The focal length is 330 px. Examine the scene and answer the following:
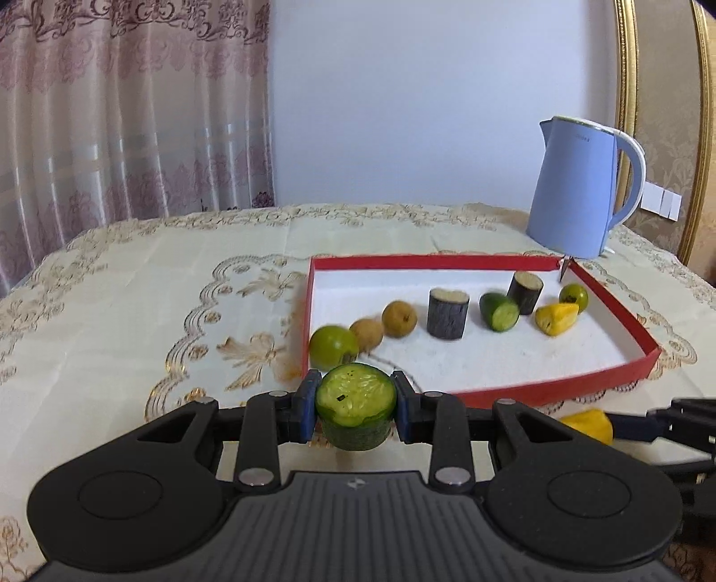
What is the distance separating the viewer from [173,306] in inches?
12.45

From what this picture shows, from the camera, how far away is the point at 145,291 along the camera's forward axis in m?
0.34

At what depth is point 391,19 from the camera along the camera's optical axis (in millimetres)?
867

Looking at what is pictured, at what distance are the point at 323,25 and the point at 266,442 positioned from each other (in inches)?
53.08

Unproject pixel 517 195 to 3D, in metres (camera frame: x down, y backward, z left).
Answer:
(-0.361, -1.057, -0.574)

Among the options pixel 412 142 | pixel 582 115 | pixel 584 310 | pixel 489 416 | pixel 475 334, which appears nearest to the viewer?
pixel 489 416

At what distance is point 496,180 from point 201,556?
4.042ft

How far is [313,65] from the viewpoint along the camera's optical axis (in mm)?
1025

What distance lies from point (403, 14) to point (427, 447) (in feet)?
4.14

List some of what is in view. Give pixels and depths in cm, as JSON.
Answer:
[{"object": "green cucumber chunk", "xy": [355, 392], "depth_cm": 12.3}, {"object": "curtain", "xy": [112, 112], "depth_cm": 61.0}, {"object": "red tray", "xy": [555, 386], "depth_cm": 19.3}, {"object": "cream embroidered tablecloth", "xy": [157, 314], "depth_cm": 30.3}]

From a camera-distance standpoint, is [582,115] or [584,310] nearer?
[584,310]

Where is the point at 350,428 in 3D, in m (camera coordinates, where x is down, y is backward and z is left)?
(0.047, -0.114, 0.002)

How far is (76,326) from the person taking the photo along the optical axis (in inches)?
10.69

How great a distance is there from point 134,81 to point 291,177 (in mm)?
751

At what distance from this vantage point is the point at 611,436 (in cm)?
15.5

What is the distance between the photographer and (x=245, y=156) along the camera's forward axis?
3.868 ft

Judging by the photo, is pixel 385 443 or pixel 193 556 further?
pixel 385 443

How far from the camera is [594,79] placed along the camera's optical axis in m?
0.69
